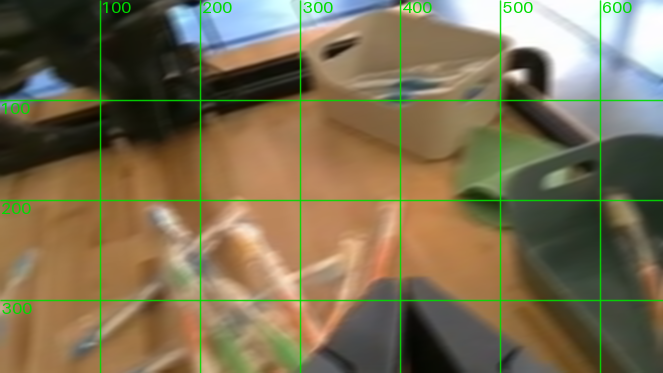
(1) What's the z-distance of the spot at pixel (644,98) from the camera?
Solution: Its depth is about 81.0 inches.
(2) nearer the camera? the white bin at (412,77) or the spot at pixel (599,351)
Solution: It looks like the spot at pixel (599,351) is nearer.
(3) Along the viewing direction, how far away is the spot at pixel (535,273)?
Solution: Maybe 14.9 inches.
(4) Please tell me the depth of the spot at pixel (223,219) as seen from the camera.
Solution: 20.0 inches, roughly.
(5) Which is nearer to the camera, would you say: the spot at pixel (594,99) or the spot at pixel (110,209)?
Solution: The spot at pixel (110,209), by the look of it.
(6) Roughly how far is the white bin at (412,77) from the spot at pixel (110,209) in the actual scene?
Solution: Around 13.4 inches, point to point.
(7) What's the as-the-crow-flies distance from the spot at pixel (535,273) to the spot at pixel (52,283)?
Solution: roughly 15.8 inches
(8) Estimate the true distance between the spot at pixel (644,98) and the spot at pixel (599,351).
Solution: Around 80.7 inches, point to point.
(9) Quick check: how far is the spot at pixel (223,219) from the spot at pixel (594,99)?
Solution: They're about 77.4 inches apart.
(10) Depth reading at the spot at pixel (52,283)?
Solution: The camera is 19.5 inches from the spot at pixel (52,283).
